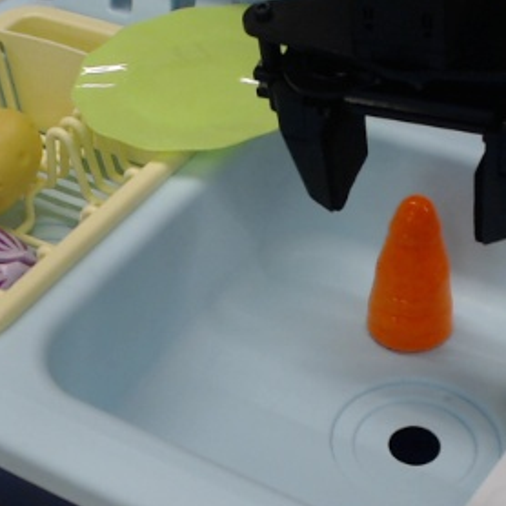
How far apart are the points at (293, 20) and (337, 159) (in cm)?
4.9
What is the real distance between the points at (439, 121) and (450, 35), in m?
0.032
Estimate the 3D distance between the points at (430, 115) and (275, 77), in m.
0.047
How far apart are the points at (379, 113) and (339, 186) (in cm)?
3.6
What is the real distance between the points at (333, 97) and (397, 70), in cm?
3.5
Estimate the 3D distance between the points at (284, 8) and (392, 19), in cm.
4.6
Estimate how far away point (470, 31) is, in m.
0.297
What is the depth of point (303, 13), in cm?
31.5
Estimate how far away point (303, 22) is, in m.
0.313
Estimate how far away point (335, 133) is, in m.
0.341
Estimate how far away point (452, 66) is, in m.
0.292
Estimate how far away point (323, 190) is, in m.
0.354
